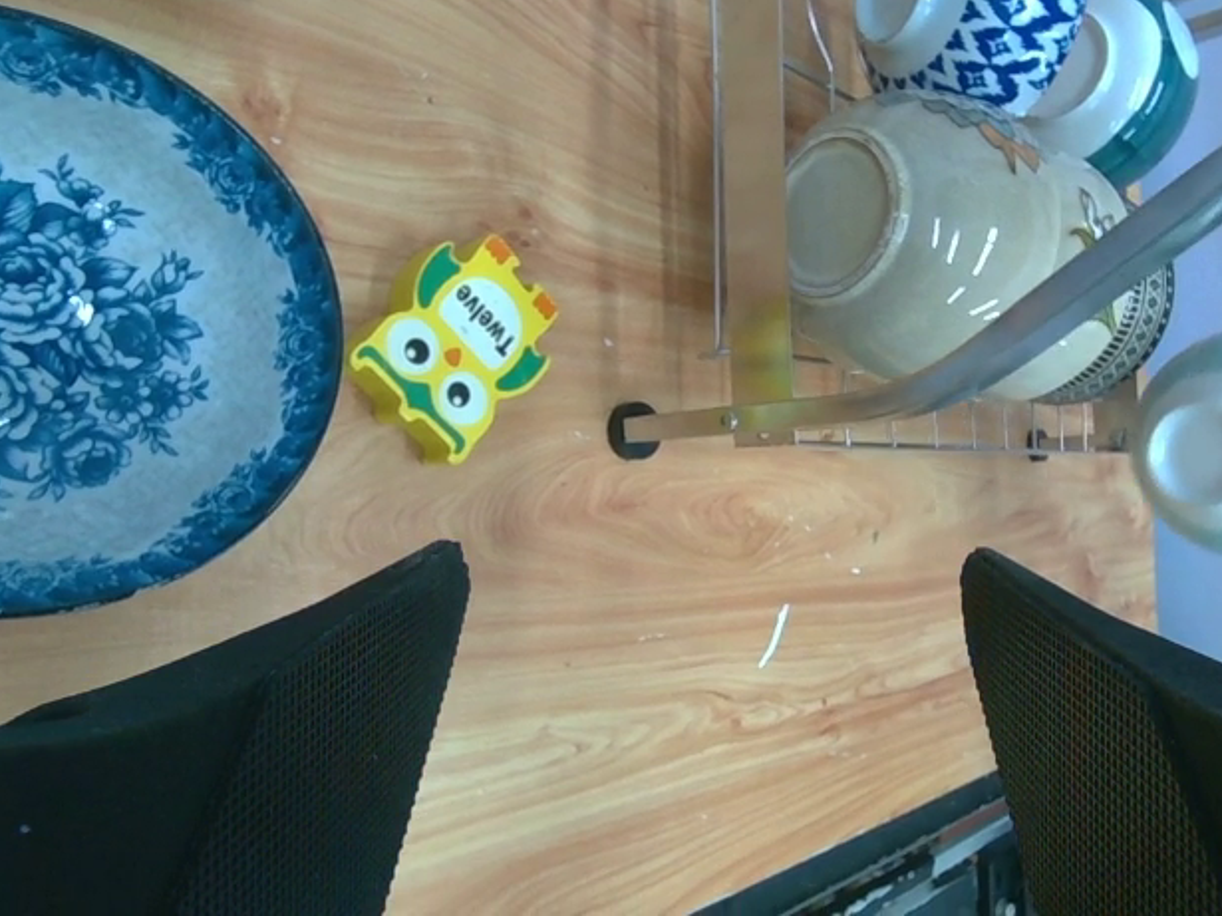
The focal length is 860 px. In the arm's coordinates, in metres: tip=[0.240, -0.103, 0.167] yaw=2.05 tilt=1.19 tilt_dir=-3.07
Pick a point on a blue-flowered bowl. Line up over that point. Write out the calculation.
Blue-flowered bowl: at (54, 318)
Going straight down, the gripper lands at: (340, 553)
Gap right in the picture ≈ -0.079 m
Gap up in the picture ≈ 0.054 m
Picture right, in the arm's axes = (cos(yaw), sin(yaw)) = (cos(2.05), sin(2.05)) = (-0.461, 0.887)
Picture up, in the arm's axes = (-sin(yaw), cos(yaw)) = (-0.887, -0.461)
Move = gap right · picture right + gap up · picture up = -0.079 · (-0.461, 0.887) + 0.054 · (-0.887, -0.461) = (-0.011, -0.095) m
New position = tip + move = (0.240, -0.103) + (-0.011, -0.095) = (0.229, -0.198) m
Length of the move = √((-0.011)² + (-0.095)²) = 0.096 m
Lined up before the move (within 0.02 m)? 0.096 ≥ 0.02, so no
